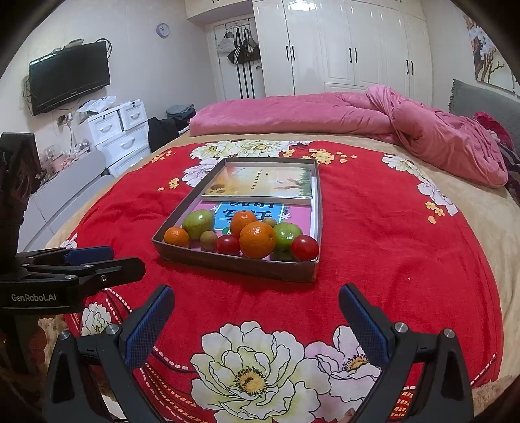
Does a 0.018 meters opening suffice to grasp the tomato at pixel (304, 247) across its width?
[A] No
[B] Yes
A
